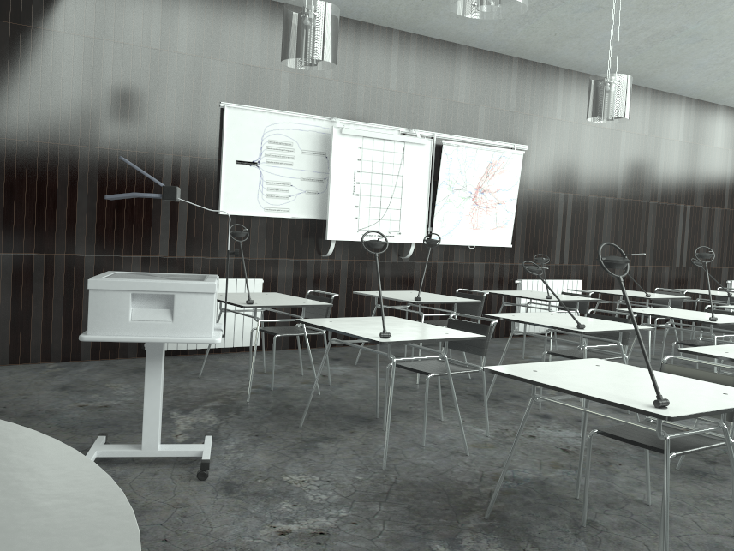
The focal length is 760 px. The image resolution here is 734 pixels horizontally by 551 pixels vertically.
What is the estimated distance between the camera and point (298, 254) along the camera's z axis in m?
7.29

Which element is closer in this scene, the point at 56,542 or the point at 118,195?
the point at 56,542

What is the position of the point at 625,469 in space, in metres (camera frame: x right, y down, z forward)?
(1.37, 1.03, 4.04)

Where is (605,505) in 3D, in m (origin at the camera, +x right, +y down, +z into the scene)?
(1.09, 1.05, 3.49)

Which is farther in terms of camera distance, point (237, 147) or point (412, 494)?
point (237, 147)

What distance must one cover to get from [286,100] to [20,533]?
249 inches

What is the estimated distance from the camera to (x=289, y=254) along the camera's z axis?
724cm

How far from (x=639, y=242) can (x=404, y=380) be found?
537cm

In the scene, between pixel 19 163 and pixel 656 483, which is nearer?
pixel 656 483

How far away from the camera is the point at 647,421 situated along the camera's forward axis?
338cm

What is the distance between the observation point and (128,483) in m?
3.48

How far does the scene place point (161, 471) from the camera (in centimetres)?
366

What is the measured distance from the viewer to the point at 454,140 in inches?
325

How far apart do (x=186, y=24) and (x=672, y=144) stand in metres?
6.95

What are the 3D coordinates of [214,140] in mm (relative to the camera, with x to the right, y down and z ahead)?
(-1355, -1196, 6739)

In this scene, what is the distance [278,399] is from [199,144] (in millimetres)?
2603

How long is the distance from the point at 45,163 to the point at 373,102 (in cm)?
321

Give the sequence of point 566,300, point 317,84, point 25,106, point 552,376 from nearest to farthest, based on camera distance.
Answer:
1. point 552,376
2. point 25,106
3. point 566,300
4. point 317,84

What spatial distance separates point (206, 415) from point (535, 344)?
471 centimetres

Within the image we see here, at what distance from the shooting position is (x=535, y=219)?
9.03 m

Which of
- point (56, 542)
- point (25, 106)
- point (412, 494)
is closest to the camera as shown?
point (56, 542)

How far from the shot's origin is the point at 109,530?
1134 millimetres

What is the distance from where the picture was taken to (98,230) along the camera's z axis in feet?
20.5
